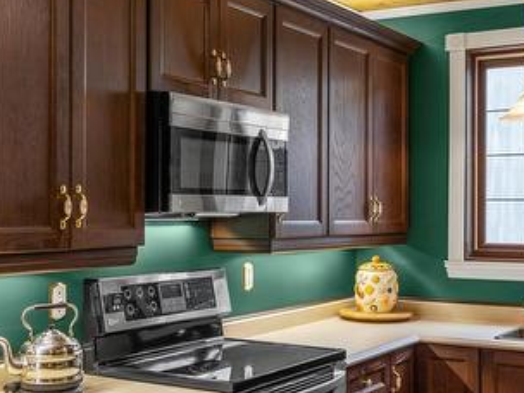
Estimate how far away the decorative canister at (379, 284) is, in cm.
414.1
